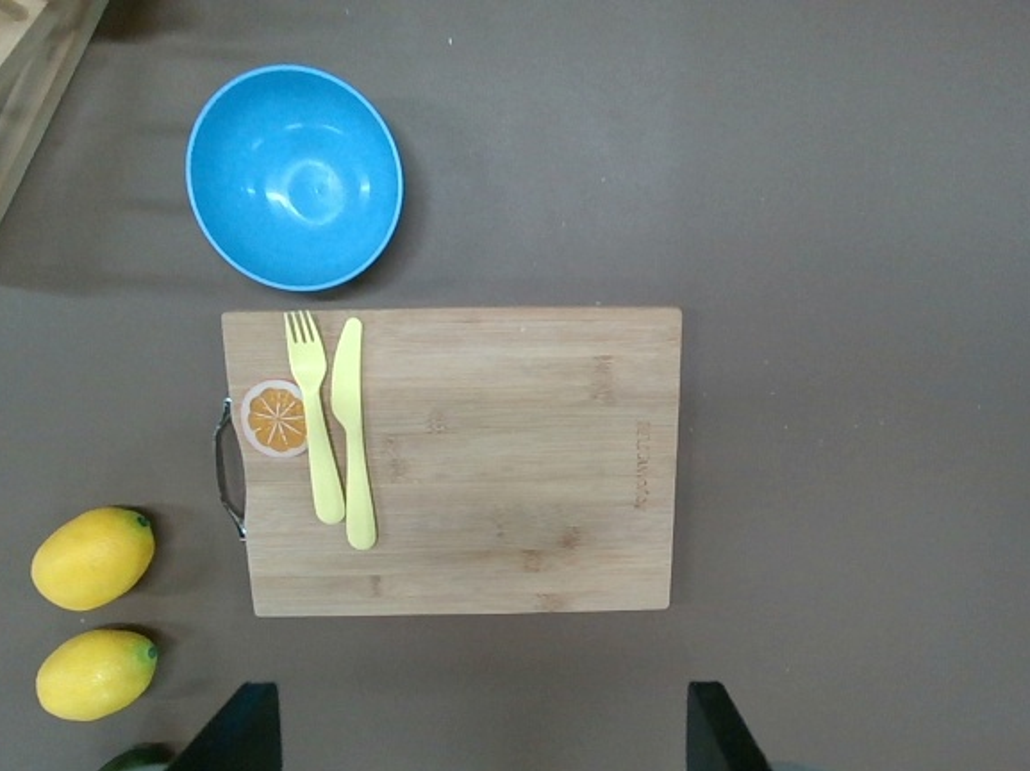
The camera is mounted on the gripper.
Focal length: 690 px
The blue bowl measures 13.6 centimeters across.
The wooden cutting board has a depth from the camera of 51.7 centimeters.
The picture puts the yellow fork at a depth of 49.9 centimeters.
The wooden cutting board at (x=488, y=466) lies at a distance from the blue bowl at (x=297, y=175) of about 24.1 centimeters.
